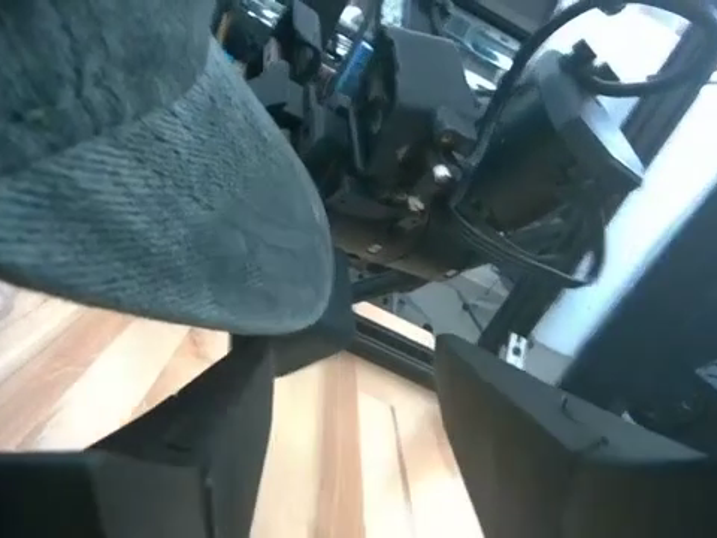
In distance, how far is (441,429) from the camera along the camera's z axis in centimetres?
51.2

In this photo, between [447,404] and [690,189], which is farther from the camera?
[690,189]

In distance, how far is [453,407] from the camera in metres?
0.097

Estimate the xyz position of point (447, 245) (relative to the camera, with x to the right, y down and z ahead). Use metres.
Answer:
(0.046, -0.012, 0.258)

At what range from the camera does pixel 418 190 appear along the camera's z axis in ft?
0.693

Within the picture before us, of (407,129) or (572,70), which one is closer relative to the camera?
(407,129)

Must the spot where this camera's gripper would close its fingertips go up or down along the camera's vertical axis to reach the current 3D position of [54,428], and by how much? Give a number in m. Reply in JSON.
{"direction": "down", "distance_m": 0.075}

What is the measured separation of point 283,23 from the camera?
25.1 cm

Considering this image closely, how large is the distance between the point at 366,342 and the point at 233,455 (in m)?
0.514

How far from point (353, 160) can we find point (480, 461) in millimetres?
148

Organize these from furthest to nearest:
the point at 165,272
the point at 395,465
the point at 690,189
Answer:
the point at 690,189 → the point at 395,465 → the point at 165,272

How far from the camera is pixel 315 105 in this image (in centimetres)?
22.1

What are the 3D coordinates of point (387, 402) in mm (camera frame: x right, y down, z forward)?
(29, 139, 507)

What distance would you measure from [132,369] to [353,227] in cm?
22.9

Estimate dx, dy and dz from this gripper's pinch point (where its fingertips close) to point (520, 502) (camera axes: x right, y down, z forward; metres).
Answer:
(0.024, 0.015, -0.036)

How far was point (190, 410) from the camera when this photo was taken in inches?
2.63

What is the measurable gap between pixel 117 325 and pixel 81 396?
98 mm

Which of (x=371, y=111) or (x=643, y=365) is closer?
(x=371, y=111)

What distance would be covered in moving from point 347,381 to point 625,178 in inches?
13.75

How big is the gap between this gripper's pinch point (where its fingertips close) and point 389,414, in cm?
39.8

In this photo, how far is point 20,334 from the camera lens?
12.68 inches

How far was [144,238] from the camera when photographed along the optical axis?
0.227 ft

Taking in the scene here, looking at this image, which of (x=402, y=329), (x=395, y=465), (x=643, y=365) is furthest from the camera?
(x=643, y=365)

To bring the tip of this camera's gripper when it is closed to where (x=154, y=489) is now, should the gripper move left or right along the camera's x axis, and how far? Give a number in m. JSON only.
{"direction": "left", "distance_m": 0.019}

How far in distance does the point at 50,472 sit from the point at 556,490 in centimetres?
6.0

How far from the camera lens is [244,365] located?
0.086 meters

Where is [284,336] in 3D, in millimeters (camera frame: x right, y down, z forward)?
(-27, 24, 171)
